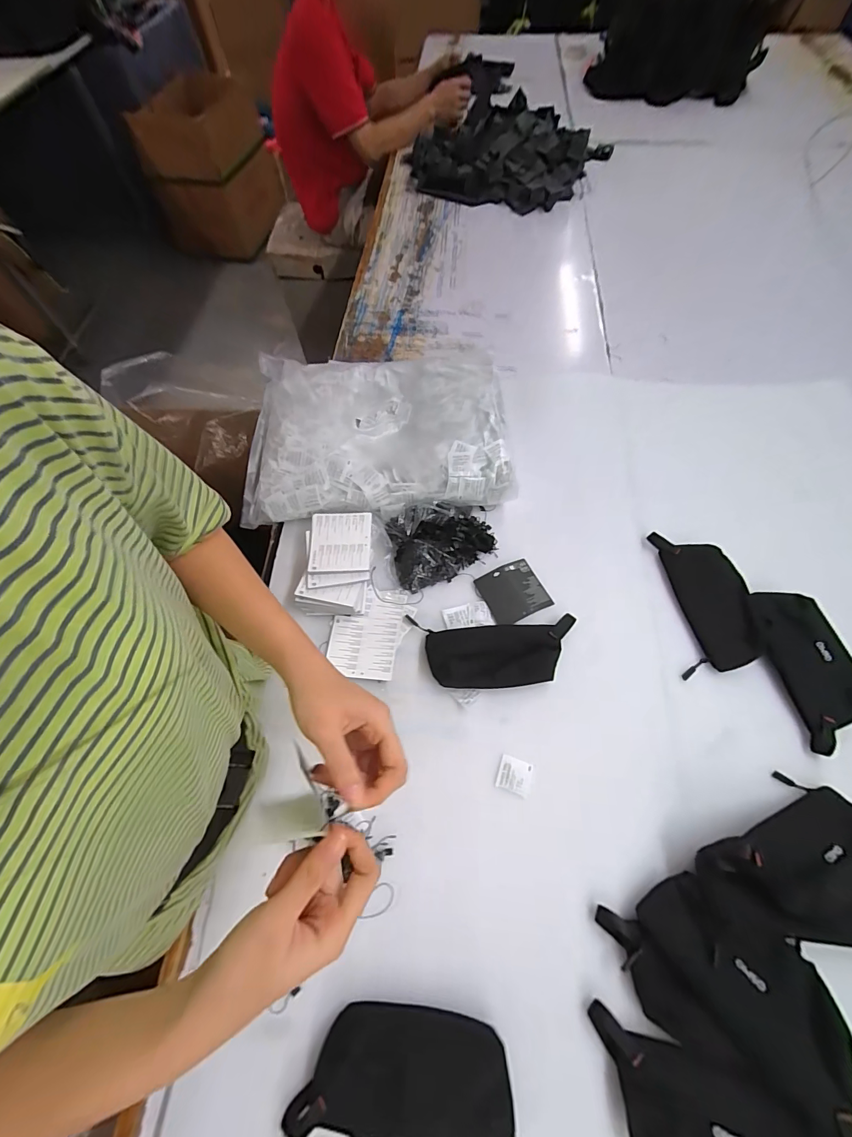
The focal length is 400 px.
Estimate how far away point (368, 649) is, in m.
0.58
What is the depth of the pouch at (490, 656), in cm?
57.5
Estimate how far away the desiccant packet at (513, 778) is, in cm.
51.3
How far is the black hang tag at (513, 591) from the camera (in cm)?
62.0
